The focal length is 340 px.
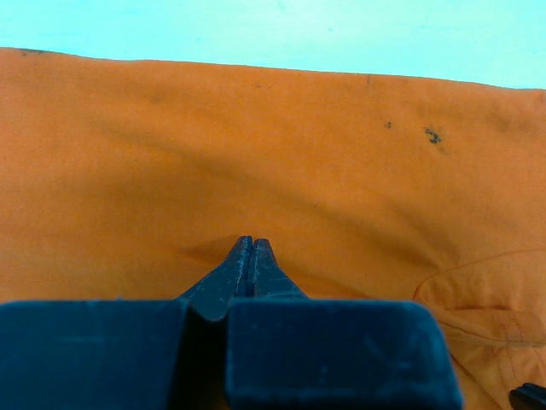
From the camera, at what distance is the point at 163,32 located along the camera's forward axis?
0.154 metres

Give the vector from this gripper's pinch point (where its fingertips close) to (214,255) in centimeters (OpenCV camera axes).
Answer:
(-1.9, 0.5, 0.6)

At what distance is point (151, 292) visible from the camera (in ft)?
0.496

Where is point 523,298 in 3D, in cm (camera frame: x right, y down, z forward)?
(14.0, 4.9, 18.1)

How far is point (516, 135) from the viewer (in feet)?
0.594

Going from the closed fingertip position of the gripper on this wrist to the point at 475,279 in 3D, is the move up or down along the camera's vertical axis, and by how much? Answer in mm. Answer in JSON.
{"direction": "down", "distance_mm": 21}

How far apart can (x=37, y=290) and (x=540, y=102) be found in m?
0.272

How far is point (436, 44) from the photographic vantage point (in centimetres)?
17.3

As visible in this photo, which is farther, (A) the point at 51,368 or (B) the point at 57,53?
(B) the point at 57,53

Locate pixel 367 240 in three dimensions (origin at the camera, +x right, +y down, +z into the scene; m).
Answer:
(0.049, 0.016, 0.164)

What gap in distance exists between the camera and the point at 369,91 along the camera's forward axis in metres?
0.169

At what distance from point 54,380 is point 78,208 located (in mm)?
137

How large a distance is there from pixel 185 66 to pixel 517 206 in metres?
0.189

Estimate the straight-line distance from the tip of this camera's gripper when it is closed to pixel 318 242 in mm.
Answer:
33

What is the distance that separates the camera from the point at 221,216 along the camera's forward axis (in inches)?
6.19

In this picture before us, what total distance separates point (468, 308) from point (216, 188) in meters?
0.146

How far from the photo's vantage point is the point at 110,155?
0.153 metres

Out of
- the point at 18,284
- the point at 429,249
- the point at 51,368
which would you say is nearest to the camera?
the point at 51,368

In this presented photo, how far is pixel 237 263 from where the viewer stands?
0.359ft

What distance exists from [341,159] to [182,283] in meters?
0.096

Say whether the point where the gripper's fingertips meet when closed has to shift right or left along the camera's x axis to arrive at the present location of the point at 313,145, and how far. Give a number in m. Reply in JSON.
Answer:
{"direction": "right", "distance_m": 0.028}

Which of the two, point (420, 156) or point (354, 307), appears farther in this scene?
point (420, 156)

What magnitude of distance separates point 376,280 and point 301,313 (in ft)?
0.466

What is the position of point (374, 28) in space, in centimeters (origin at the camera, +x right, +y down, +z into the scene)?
(5.5, -9.1, 16.8)

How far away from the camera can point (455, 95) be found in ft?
0.576

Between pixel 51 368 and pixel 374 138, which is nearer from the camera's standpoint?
pixel 51 368

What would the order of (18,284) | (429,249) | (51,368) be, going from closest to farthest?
(51,368), (18,284), (429,249)
